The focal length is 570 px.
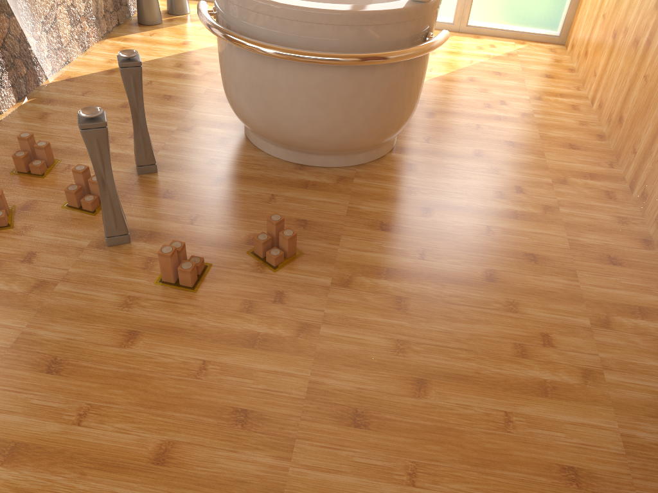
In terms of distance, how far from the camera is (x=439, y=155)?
2547 mm

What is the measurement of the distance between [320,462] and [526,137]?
1959 mm

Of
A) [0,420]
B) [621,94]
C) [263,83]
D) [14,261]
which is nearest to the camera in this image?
[0,420]

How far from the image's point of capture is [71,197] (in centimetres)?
205

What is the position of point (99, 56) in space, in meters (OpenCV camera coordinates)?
(-1.25, -1.04, 3.12)

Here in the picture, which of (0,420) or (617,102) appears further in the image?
(617,102)

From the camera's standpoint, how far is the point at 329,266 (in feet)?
6.32

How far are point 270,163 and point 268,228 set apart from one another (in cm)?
55

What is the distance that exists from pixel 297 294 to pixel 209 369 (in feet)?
1.26

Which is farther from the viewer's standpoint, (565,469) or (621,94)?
(621,94)

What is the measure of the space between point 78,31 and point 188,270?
1.95 m

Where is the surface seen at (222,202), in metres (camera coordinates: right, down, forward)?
(-0.40, -0.17, 2.16)

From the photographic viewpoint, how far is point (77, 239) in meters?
1.95

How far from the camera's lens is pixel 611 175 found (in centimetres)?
251

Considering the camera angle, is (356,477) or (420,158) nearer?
(356,477)

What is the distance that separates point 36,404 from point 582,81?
10.4ft

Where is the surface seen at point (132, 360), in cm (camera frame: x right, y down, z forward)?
(-54, 32, 157)

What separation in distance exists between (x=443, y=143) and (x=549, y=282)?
942 millimetres

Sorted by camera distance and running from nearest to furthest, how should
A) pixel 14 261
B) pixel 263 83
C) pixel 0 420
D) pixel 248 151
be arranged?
pixel 0 420 < pixel 14 261 < pixel 263 83 < pixel 248 151

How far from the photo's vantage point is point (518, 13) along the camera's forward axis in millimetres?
3720

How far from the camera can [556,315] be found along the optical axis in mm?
1821

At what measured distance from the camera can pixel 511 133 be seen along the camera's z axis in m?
2.75

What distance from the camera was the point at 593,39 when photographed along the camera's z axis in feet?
10.5
